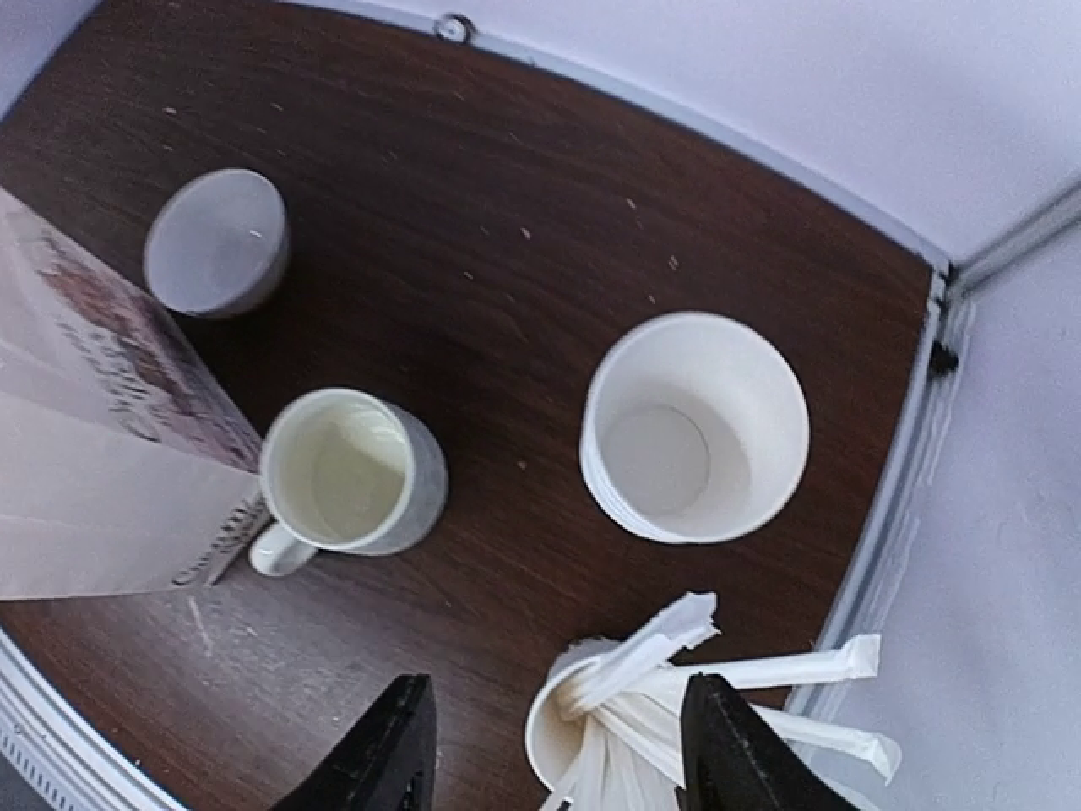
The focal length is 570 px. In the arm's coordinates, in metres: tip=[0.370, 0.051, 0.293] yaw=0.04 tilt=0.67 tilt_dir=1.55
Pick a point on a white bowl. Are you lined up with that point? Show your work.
White bowl: at (215, 254)
Going straight down, the gripper lands at: (539, 591)
Offset right in the picture ≈ -0.259 m
Offset up in the picture ≈ 0.248 m
Picture right, in the arm's axes = (cos(yaw), sin(yaw)) = (cos(0.04), sin(0.04)) = (0.999, 0.040)
Picture up, in the arm's axes = (-sin(yaw), cos(yaw)) = (-0.040, 0.999)
Move = offset right · picture right + offset up · picture up = -0.259 · (0.999, 0.040) + 0.248 · (-0.040, 0.999) = (-0.269, 0.237) m
New position = tip + move = (0.370, 0.051) + (-0.269, 0.237) = (0.101, 0.288) m
Distance to move = √((-0.269)² + 0.237²) = 0.359 m
Lined up (within 0.02 m)? 0.359 ≥ 0.02, so no
